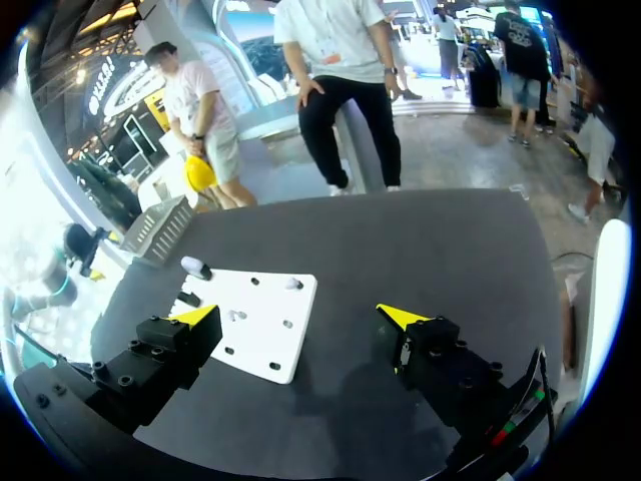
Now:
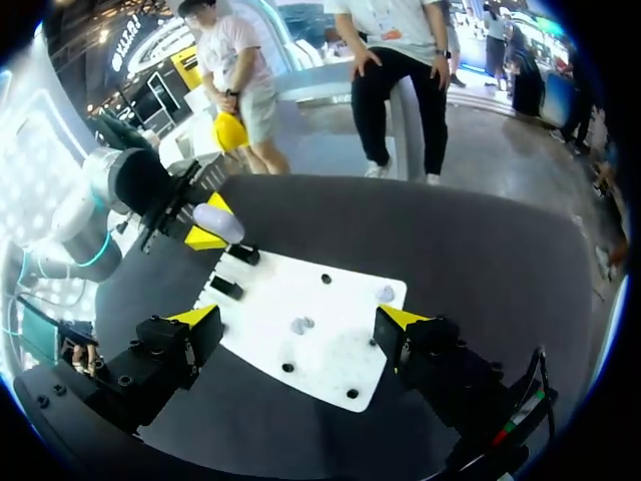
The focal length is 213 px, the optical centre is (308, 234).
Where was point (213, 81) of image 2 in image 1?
[180, 127]
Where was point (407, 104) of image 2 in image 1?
[355, 125]
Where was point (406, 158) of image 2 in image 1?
[361, 176]
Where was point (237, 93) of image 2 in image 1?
[202, 137]
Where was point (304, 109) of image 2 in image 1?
[272, 143]
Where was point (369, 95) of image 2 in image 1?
[315, 123]
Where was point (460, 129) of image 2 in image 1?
[421, 138]
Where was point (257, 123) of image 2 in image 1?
[223, 163]
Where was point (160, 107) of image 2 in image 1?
[137, 151]
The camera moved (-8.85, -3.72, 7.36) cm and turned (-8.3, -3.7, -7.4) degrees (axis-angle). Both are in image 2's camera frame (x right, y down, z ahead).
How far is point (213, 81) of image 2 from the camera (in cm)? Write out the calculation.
In image 1: (180, 127)
Lens distortion: too large to triangulate
Depth ≈ 86.9 cm
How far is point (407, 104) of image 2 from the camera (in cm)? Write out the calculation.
In image 1: (355, 125)
Lens distortion: too large to triangulate
Depth ≈ 75.4 cm
